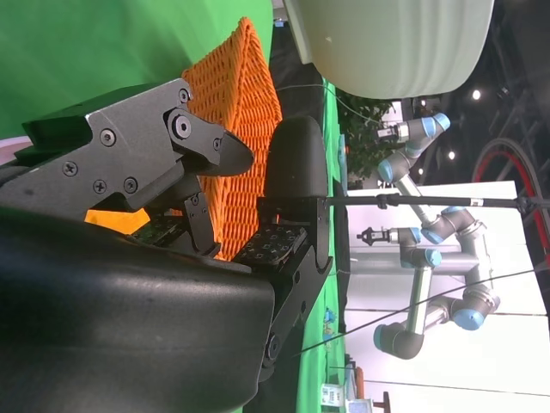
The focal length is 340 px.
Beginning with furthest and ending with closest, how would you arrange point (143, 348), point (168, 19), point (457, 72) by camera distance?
point (168, 19) > point (457, 72) > point (143, 348)

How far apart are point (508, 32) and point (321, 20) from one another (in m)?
5.554

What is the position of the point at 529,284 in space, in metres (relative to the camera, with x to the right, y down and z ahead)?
(1.341, 0.420, 1.761)

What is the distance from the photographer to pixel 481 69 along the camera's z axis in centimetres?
508.7

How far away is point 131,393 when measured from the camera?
67 mm

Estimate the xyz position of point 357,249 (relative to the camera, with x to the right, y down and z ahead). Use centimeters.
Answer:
(41.5, 23.5, 177.1)

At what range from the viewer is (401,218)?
2.080 meters

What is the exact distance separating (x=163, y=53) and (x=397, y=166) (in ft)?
4.741

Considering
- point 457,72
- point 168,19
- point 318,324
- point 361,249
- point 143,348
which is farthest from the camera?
point 361,249

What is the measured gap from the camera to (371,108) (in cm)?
497.3

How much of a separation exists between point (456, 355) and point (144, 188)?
2128 millimetres

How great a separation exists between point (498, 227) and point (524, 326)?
1.776 ft

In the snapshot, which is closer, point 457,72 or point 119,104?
point 119,104

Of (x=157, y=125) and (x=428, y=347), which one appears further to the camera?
(x=428, y=347)

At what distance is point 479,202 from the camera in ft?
2.831

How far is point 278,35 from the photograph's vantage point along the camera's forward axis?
1.252m

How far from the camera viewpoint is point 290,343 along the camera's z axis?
82.2 centimetres

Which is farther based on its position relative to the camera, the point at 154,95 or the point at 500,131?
the point at 500,131

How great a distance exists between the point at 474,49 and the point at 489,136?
598.0 cm

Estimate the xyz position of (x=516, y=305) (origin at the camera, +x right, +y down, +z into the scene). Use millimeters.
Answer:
(1260, 527, 1750)

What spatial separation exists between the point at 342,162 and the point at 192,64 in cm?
134.0

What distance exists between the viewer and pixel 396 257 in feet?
5.611

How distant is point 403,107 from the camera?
5592 mm
